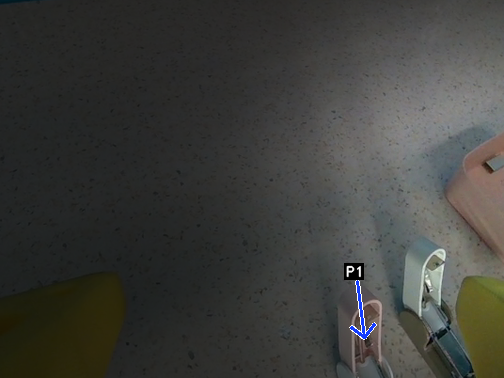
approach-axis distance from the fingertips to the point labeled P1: 8.5 cm
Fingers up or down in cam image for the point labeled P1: Down
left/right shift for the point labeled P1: Right by 4.7 cm
